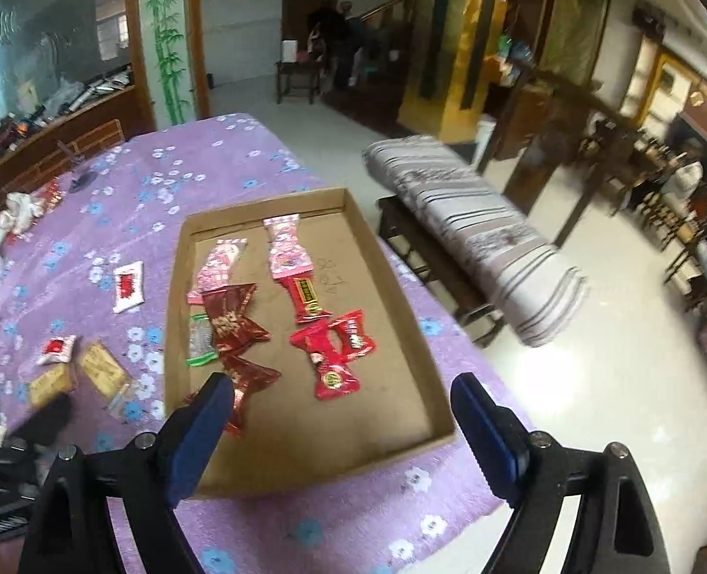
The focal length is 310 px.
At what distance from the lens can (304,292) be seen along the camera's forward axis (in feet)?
0.93

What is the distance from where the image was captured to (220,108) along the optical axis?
272.0 cm

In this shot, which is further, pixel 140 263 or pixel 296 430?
pixel 140 263

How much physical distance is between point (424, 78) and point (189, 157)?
1856 millimetres

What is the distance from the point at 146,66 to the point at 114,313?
49.29 inches

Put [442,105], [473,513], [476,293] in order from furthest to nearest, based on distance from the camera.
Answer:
[442,105]
[476,293]
[473,513]

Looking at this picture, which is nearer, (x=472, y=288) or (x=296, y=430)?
(x=296, y=430)

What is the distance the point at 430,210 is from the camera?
0.70 meters

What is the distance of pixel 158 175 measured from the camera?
44.5 cm

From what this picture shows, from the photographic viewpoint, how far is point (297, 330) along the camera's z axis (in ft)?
0.90

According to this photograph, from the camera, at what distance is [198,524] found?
159 mm

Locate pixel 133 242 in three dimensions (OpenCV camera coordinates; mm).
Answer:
(-305, -64, 345)

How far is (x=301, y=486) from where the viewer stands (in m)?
0.18

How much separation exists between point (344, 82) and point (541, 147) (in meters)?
2.84

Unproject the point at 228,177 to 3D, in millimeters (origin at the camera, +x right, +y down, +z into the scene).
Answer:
(-202, -179, 449)

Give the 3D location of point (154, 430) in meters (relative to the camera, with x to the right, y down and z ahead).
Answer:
(-0.172, 0.125, 0.203)

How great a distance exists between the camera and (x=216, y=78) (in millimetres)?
3260

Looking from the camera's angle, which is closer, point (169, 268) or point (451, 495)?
point (451, 495)

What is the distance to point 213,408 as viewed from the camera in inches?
3.46

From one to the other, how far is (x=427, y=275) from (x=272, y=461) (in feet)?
2.41

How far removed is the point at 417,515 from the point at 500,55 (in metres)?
2.43

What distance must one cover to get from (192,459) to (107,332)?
11.54 inches

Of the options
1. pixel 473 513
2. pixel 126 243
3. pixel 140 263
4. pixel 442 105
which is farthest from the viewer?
pixel 442 105
